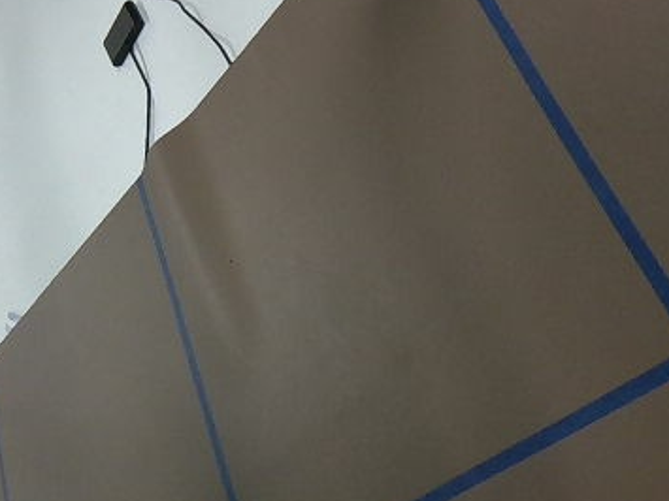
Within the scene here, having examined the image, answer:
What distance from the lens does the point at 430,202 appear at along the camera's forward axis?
1.904 feet

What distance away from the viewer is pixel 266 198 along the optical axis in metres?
0.70

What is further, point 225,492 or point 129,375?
point 129,375

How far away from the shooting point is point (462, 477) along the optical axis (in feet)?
1.80

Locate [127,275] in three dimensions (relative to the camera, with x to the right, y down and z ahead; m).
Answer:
(-0.203, 0.025, 0.851)

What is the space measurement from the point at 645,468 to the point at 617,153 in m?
0.17

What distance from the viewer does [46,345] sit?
0.97 metres

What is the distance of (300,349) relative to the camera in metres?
0.66

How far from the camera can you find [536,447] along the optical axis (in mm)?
513

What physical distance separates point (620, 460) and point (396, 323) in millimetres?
176

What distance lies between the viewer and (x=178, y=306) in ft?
2.58

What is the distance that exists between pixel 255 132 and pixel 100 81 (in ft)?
1.61

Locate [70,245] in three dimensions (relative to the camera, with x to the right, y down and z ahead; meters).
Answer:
(-0.353, -0.006, 1.159)

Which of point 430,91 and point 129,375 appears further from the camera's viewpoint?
point 129,375

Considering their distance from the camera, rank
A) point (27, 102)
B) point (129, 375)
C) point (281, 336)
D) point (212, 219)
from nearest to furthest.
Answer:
point (281, 336) → point (212, 219) → point (129, 375) → point (27, 102)

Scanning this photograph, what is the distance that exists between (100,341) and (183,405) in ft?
0.51

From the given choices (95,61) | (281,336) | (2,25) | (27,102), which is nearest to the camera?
(281,336)

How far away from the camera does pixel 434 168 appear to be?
0.58 meters

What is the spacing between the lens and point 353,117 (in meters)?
0.64

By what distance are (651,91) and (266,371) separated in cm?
36.4

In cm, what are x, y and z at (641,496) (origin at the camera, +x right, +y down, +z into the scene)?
(16.1, 12.9, 46.5)

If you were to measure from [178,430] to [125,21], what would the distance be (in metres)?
0.55

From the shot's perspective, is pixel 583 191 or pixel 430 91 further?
pixel 430 91
